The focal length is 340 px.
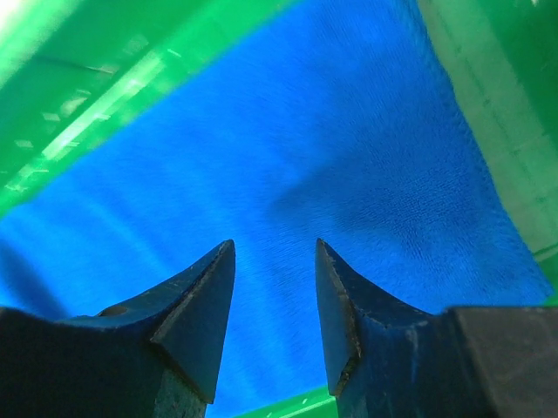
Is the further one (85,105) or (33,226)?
(33,226)

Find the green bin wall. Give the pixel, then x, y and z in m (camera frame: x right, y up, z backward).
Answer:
(132, 70), at (-0.077, 0.068, -0.170)

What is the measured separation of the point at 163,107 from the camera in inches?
7.01

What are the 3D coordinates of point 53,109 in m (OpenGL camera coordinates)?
(-0.111, 0.047, -0.162)

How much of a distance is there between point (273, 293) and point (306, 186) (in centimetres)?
6.3

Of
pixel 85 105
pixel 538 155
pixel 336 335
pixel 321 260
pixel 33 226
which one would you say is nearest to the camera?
pixel 336 335

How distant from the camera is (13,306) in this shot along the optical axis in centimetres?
22.9

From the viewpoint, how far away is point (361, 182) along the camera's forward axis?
0.17m

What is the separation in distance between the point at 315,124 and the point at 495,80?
0.08 metres

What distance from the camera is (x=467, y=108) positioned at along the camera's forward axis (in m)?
0.15

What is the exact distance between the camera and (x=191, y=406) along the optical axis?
0.09 m

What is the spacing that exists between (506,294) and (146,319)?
16.2 centimetres

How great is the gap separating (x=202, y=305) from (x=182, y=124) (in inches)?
4.43

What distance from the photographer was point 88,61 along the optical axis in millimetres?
146

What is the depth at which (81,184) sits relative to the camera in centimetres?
20.0

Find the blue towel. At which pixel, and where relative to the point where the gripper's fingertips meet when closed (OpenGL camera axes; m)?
[349, 131], offset (0.035, 0.054, -0.012)

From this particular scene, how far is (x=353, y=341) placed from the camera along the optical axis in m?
0.06

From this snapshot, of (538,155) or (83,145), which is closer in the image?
(538,155)

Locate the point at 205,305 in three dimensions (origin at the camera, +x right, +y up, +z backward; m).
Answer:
(-0.023, -0.028, -0.098)
